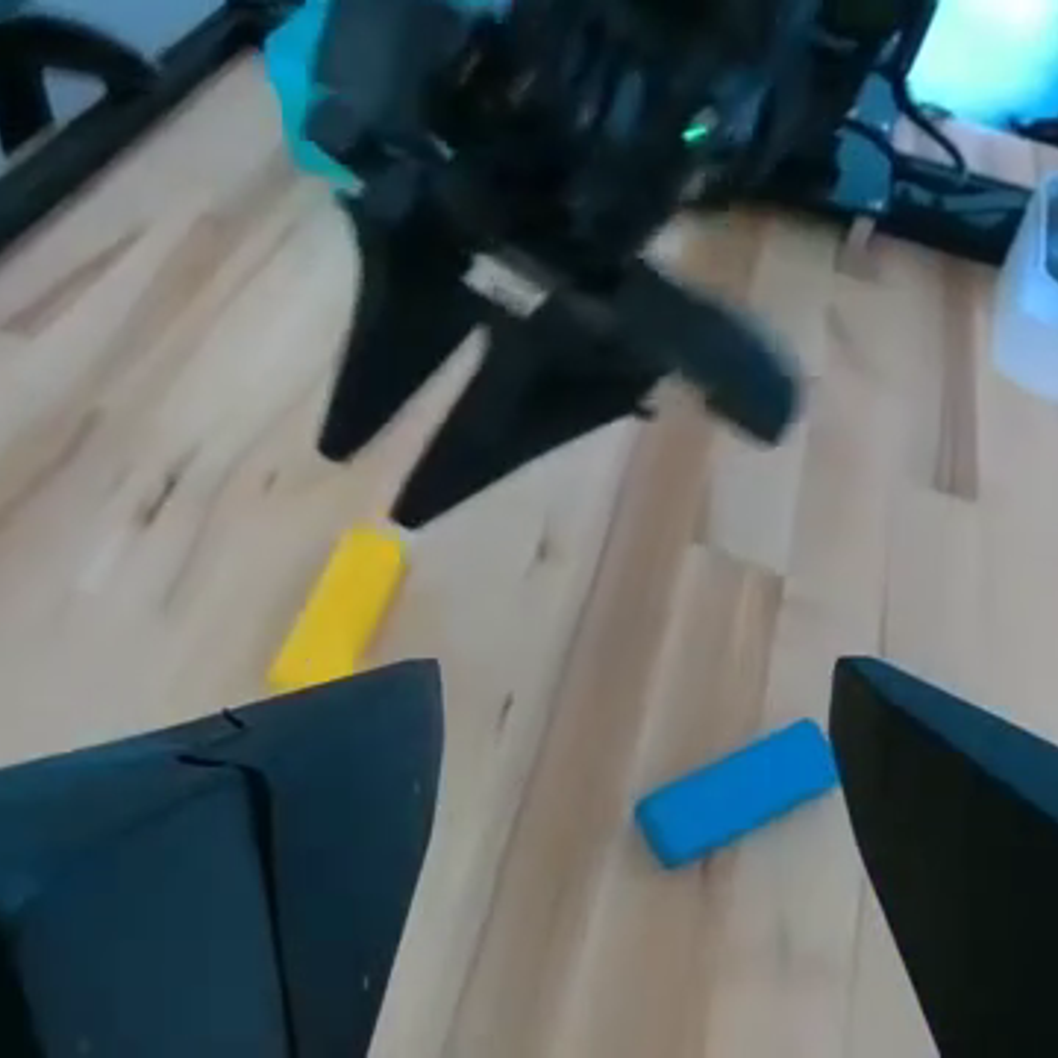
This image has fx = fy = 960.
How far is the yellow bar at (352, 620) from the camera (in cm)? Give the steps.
Real size ~ 2.8 cm
Opposite edges: (309, 597), (376, 633)
Apparent size = sqrt((376 - 309)**2 + (633 - 597)**2) = 76 px
Distance from the camera = focal length * real size / apparent size = 960 * 2.8 / 76 = 35.4 cm
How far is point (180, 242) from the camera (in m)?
0.49
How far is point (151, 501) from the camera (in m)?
0.39
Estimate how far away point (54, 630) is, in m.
0.34
